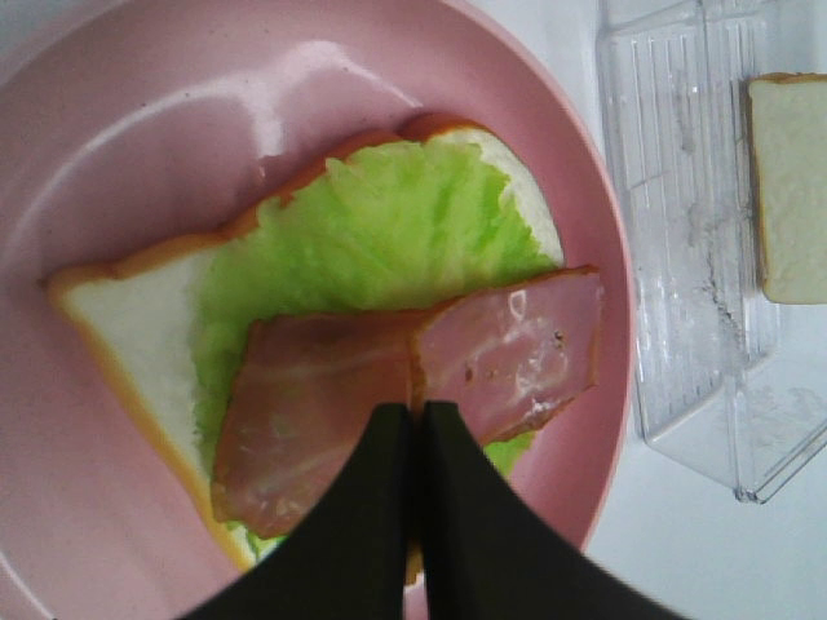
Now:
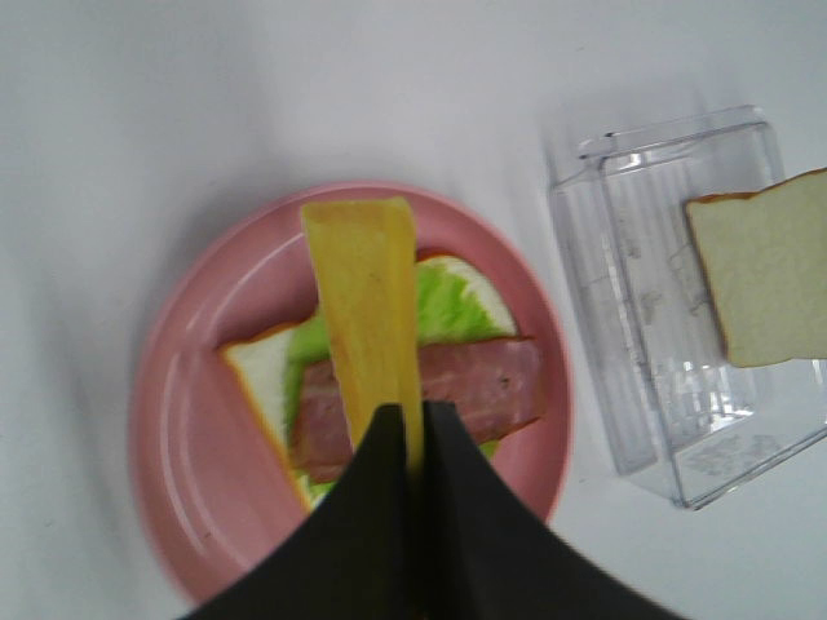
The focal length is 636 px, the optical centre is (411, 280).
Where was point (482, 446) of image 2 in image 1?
[513, 444]
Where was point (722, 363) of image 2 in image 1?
[752, 296]
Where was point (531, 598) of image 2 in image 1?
on the gripper
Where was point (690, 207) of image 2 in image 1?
[755, 87]
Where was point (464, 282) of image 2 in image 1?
[503, 177]
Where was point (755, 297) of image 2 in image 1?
[824, 216]
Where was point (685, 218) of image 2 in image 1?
[745, 102]
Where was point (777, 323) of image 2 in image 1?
out of view
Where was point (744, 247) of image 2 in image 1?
[826, 148]
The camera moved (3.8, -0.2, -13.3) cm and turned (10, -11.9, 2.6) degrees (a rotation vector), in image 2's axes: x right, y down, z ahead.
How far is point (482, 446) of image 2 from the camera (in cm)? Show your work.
In image 1: (513, 444)
Lens distortion: small
With the camera's turn undone = (513, 444) rotated by (-10, 11.9, -2.6) degrees = (679, 575)
Parallax in x = 679 - 482 = 197 px
Pixels from centre = 679 - 411 = 268 px
Depth = (focal length * move right - pixels from centre * move ahead) / parallax = (636 * 3.8 - 268 * (-13.3)) / 197 = (2416.8 - (-3564.4)) / 197 = 5981.2 / 197 = 30.4 cm
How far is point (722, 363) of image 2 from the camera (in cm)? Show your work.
In image 1: (752, 296)
Lens distortion: small
With the camera's turn undone = (752, 296) rotated by (-10, 11.9, -2.6) degrees = (959, 399)
Parallax in x = 959 - 722 = 237 px
Pixels from centre = 959 - 411 = 548 px
Depth = (focal length * move right - pixels from centre * move ahead) / parallax = (636 * 3.8 - 548 * (-13.3)) / 237 = (2416.8 - (-7288.4)) / 237 = 9705.2 / 237 = 41.0 cm
